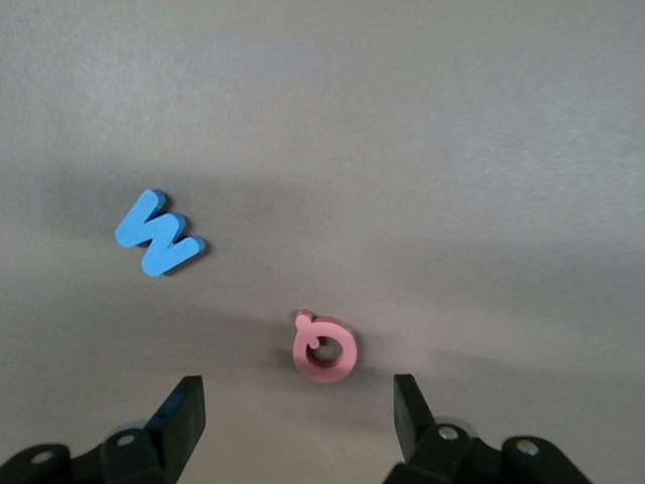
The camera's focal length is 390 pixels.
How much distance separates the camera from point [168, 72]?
Point [168, 72] sits about 184 millimeters away.

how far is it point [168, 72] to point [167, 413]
About 151 millimeters.

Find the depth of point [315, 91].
That's 181 millimeters.

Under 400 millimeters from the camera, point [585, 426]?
yes

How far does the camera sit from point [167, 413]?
Roughly 122 millimeters from the viewpoint.

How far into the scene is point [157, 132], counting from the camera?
Close to 189 millimeters.

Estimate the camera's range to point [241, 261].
Maybe 197 millimeters.

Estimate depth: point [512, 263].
188 millimeters or so.

